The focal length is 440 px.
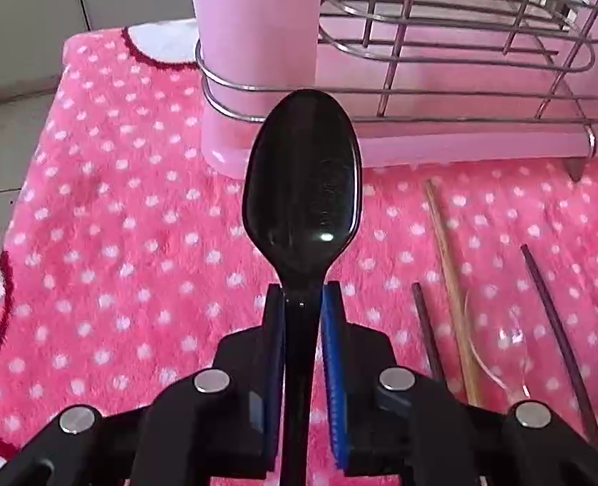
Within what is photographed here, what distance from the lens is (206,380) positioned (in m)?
0.081

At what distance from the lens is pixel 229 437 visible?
73 mm

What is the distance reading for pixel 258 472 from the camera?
71 mm

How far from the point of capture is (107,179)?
23.3 centimetres

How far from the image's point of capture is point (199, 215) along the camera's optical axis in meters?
0.227

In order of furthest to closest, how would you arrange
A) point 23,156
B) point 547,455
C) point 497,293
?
point 23,156
point 497,293
point 547,455

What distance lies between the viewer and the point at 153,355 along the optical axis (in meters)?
0.186

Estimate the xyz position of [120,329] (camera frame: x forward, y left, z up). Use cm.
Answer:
(19.1, 8.3, -4.2)

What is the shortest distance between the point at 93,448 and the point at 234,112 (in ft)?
0.568

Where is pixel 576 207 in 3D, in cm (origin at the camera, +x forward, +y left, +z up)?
(23.6, -17.4, 1.7)

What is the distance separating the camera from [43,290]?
0.637 ft

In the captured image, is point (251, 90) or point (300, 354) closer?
point (300, 354)

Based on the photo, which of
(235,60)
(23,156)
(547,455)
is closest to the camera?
(547,455)

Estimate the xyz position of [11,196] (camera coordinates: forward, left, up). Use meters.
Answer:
(0.818, 0.633, 0.083)

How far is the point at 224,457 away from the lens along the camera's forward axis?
7.0 centimetres

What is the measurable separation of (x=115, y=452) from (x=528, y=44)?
31.5 cm

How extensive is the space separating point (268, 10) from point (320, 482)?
0.192 metres

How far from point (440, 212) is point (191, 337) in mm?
144

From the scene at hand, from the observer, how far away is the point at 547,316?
19.9cm

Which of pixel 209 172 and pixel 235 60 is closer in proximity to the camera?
pixel 235 60

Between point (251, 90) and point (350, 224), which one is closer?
point (350, 224)

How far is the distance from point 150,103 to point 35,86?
96.1cm

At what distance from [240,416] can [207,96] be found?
0.569 ft
